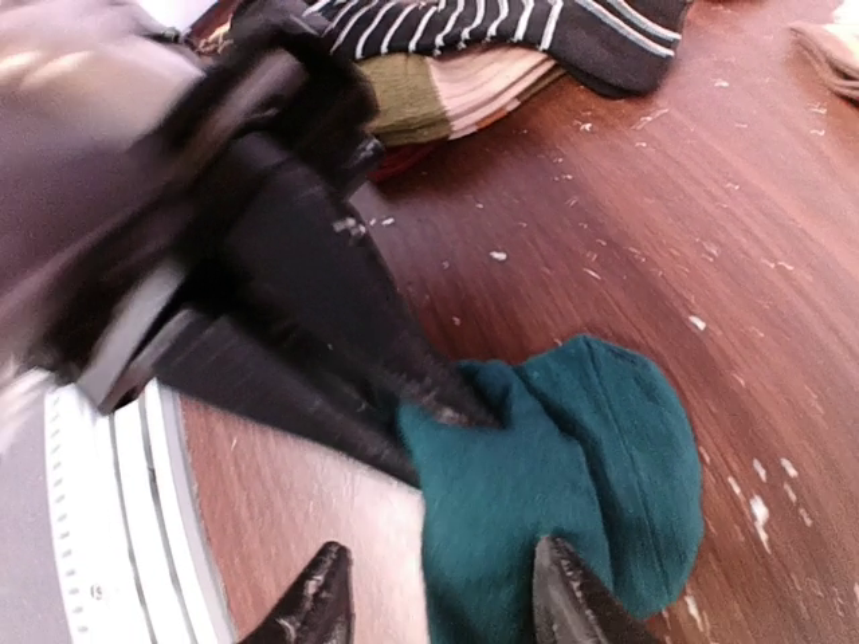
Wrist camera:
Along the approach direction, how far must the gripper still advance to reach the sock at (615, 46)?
around 0.128 m

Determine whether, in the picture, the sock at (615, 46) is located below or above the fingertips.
above

